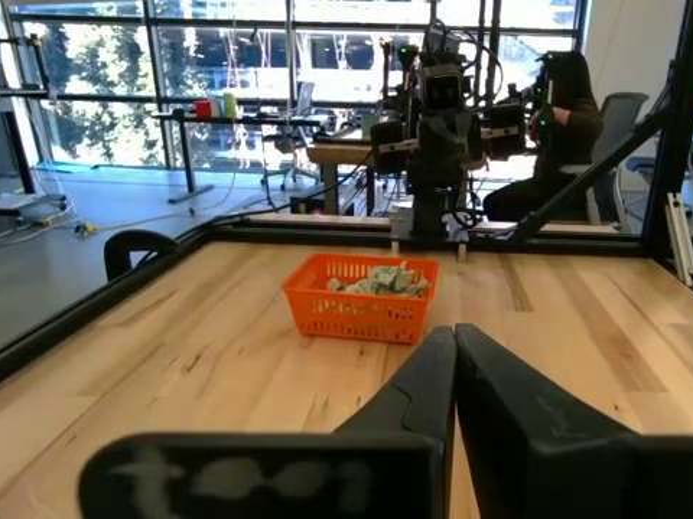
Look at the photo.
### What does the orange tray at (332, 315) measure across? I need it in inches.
5.7

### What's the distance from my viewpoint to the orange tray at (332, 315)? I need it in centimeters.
46.8

